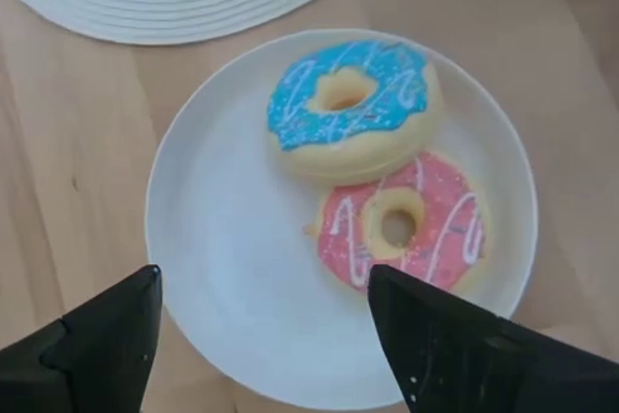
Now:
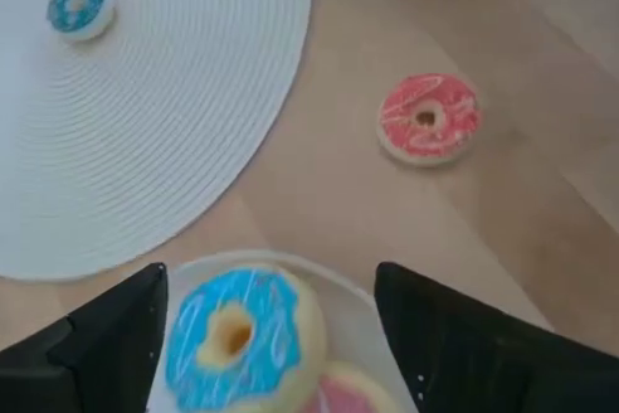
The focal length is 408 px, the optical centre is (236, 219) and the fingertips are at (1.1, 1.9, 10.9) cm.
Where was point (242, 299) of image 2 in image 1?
[362, 62]
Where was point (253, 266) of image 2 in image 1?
[375, 38]
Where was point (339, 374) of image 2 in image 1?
[438, 153]
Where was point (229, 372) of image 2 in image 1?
[350, 111]
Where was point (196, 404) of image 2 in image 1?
[307, 137]
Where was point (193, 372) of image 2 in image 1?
[302, 117]
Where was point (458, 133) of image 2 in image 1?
out of view
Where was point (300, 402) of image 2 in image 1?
[406, 156]
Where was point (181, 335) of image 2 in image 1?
[288, 90]
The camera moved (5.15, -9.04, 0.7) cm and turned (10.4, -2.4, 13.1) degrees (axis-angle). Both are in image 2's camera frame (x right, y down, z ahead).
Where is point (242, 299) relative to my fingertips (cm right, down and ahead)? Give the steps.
Same point in image 1: (362, 62)
Lens distortion: small
Without the rotation = (362, 62) rotated by (-10.4, 2.4, -13.1) degrees = (344, 116)
Parallax in y = 116 − 299 = -183 px
Pixels from centre = 116 − 219 = -103 px
Depth = (focal length × move down − pixels from centre × move ahead) ÷ parallax = (408 × (-9.04) − (-103) × 0.7) ÷ (-183) = (-3688.32 − (-72.1)) ÷ (-183) = -3616.22 ÷ (-183) = 19.8 cm
Right of the camera = (x − centre x) × depth ÷ focal length = (242 − 236) × 19.8 ÷ 408 = 0.3 cm
Down from the camera = (y − centre y) × depth ÷ focal length = (299 − 219) × 19.8 ÷ 408 = 3.9 cm
Offset = (right, down, depth) − fingertips = (0.3, 3.9, 19.8) − (1.1, 1.9, 10.9) = (-0.8, 2.0, 8.9) cm
Between the fingers? no
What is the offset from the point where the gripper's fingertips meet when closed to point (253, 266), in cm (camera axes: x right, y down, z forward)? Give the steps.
Same point in image 1: (375, 38)
Lens distortion: small
Without the rotation = (375, 38) rotated by (-10.4, 2.4, -13.1) degrees = (350, 92)
Parallax in y = 92 − 266 = -174 px
Pixels from centre = 92 − 219 = -127 px
Depth = (focal length × move down − pixels from centre × move ahead) ÷ parallax = (408 × (-9.04) − (-127) × 0.7) ÷ (-174) = (-3688.32 − (-88.9)) ÷ (-174) = -3599.42 ÷ (-174) = 20.7 cm
Right of the camera = (x − centre x) × depth ÷ focal length = (253 − 236) × 20.7 ÷ 408 = 0.9 cm
Down from the camera = (y − centre y) × depth ÷ focal length = (266 − 219) × 20.7 ÷ 408 = 2.4 cm
Offset = (right, down, depth) − fingertips = (0.9, 2.4, 20.7) − (1.1, 1.9, 10.9) = (-0.2, 0.5, 9.8) cm
Between the fingers? no
